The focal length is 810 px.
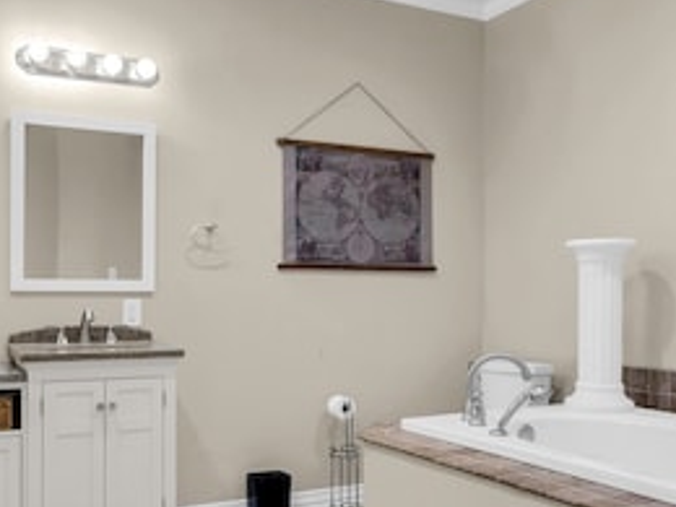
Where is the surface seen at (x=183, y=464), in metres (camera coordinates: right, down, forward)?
(-0.71, 0.97, 3.71)

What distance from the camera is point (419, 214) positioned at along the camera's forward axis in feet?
14.4

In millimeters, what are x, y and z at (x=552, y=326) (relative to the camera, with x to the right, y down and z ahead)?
(1081, 368, 4072)

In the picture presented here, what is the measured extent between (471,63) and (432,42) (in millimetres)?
275

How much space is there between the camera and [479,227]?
4.55 metres

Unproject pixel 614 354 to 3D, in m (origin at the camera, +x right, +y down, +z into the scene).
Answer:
(1.17, 0.43, 3.40)

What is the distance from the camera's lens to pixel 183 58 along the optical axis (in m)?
3.79

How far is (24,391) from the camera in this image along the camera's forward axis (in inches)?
116

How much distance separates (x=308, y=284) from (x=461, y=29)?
5.62 ft

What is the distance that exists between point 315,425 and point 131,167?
5.05ft

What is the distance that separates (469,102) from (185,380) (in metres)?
2.19

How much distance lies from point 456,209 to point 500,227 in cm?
26

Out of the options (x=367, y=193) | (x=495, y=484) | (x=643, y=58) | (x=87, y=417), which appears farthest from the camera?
(x=367, y=193)

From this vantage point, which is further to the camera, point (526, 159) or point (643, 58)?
point (526, 159)

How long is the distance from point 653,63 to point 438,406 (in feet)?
6.76

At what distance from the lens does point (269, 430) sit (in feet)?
12.8

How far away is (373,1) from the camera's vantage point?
4.29 meters

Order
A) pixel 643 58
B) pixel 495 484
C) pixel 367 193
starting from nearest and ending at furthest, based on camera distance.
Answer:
pixel 495 484
pixel 643 58
pixel 367 193

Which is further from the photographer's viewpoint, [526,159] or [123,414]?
[526,159]

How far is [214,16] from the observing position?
12.7 feet

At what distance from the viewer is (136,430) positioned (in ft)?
10.2

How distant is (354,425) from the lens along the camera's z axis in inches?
163
